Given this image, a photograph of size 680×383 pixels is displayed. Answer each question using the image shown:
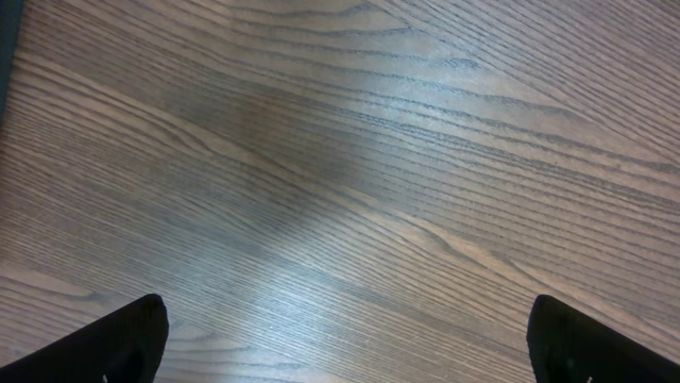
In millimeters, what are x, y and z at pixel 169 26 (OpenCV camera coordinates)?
(-114, -110, 228)

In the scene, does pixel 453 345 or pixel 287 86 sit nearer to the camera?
pixel 287 86

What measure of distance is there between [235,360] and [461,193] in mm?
240

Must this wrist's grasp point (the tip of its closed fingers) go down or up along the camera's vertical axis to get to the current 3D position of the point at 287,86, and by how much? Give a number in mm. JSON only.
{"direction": "up", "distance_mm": 107}

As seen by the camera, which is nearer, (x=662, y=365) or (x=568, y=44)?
(x=662, y=365)

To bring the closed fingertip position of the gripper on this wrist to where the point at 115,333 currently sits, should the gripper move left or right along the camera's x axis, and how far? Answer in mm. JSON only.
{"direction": "left", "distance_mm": 48}

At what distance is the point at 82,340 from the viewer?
68 mm

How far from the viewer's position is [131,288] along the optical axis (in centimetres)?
28.0

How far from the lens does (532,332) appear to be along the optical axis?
0.09 meters

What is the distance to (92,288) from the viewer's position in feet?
0.91

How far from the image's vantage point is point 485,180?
265 millimetres

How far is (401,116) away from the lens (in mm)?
249

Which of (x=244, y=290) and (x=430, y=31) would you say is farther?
(x=244, y=290)

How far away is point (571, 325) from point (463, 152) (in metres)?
0.20

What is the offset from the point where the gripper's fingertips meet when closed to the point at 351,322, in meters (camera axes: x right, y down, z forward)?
(0.010, 0.078, 0.201)

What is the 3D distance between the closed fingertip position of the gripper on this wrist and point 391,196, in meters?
0.18

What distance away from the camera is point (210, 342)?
29.6 cm

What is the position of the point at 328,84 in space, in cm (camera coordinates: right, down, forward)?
(-0.9, -7.5, 24.1)

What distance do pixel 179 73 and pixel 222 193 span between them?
8.8 centimetres

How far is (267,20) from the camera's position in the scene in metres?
0.23

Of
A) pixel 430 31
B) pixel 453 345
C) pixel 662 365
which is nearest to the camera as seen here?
pixel 662 365

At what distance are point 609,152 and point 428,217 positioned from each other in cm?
14.6

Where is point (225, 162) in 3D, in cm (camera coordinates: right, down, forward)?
(-8.5, -2.2, 25.4)

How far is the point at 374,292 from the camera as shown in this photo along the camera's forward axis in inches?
11.35

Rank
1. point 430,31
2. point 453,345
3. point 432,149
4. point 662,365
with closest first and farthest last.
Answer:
point 662,365
point 430,31
point 432,149
point 453,345

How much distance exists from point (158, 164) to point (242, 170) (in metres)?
0.06

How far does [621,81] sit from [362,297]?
0.25m
